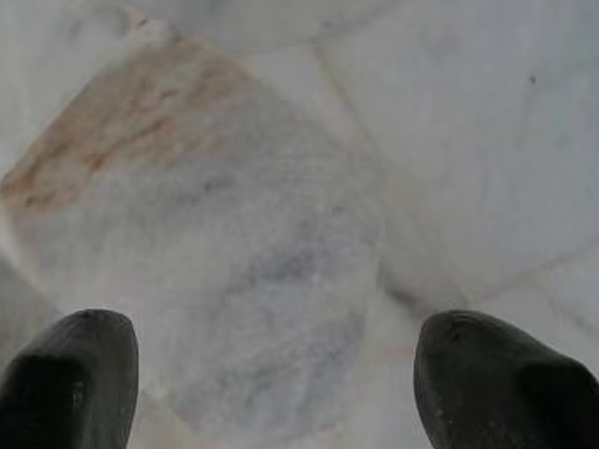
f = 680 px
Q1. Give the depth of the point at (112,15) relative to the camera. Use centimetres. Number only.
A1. 78.7

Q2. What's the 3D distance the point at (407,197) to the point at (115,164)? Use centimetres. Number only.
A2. 31.4

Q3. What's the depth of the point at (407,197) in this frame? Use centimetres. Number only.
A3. 72.0

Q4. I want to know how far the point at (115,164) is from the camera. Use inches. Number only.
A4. 28.8

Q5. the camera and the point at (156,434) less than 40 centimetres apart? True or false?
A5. False

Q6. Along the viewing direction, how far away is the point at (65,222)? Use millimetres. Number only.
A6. 715

